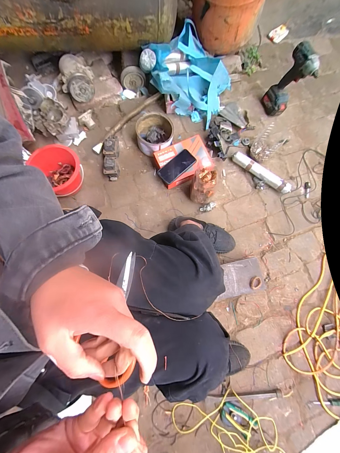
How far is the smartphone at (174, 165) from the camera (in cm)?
78.8
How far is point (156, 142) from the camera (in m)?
0.77
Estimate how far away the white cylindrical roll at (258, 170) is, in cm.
83.7
